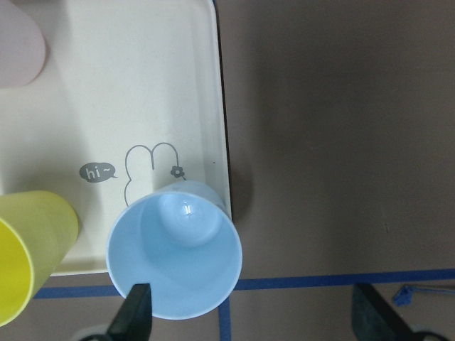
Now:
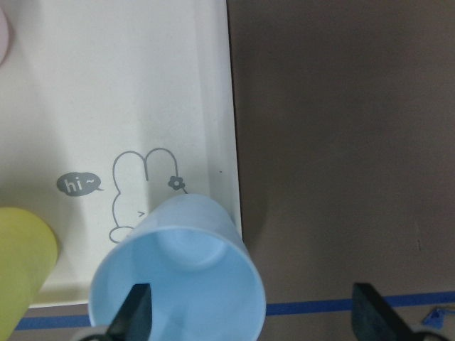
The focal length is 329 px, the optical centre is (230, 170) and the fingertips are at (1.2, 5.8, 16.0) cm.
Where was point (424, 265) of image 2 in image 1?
[391, 246]
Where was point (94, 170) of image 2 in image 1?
[110, 160]
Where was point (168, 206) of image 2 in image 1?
[170, 187]
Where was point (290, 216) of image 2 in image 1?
[273, 200]
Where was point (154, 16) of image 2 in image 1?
[160, 36]
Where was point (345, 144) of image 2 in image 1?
[318, 140]
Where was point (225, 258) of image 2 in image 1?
[217, 235]
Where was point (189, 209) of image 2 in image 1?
[186, 192]
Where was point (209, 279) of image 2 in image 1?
[203, 251]
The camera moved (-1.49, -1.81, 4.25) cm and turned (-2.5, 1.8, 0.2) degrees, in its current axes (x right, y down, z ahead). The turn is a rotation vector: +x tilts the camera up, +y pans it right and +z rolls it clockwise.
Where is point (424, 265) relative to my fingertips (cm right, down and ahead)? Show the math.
Match in image 1: (391, 246)
Lens distortion: small
With the camera's turn undone = (391, 246) rotated by (2.5, -1.8, -0.2) degrees = (377, 229)
Disparity in x = 377 - 424 = -47 px
Pixels from centre = 377 - 230 = 147 px
Depth = (focal length × move right - pixels from centre × move ahead) / disparity = (329 × (-1.49) - 147 × 4.25) / (-47) = (-490.21 - 624.75) / (-47) = -1114.96 / (-47) = 23.7 cm
Right of the camera = (x - centre x) × depth / focal length = (424 - 230) × 23.7 / 329 = 14.0 cm
Down from the camera = (y - centre y) × depth / focal length = (265 - 170) × 23.7 / 329 = 6.8 cm
Offset = (right, down, depth) - fingertips = (14.0, 6.8, 23.7) - (1.2, 5.8, 16.0) = (12.8, 1.0, 7.7) cm
Is that point where the fingertips would close? no
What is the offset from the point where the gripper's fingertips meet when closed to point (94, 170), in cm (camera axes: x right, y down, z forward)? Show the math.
Match in image 1: (110, 160)
Lens distortion: small
With the camera's turn undone = (110, 160) rotated by (2.5, -1.8, -0.2) degrees = (98, 146)
Disparity in y = 146 - 170 = -24 px
Pixels from centre = 146 - 170 = -24 px
Depth = (focal length × move down - pixels from centre × move ahead) / disparity = (329 × (-1.81) - (-24) × 4.25) / (-24) = (-595.49 - (-102)) / (-24) = -493.49 / (-24) = 20.6 cm
Right of the camera = (x - centre x) × depth / focal length = (94 - 230) × 20.6 / 329 = -8.5 cm
Down from the camera = (y - centre y) × depth / focal length = (170 - 170) × 20.6 / 329 = 0.0 cm
Offset = (right, down, depth) - fingertips = (-8.5, 0.0, 20.6) - (1.2, 5.8, 16.0) = (-9.7, -5.8, 4.6) cm
Is that point where the fingertips would close? no
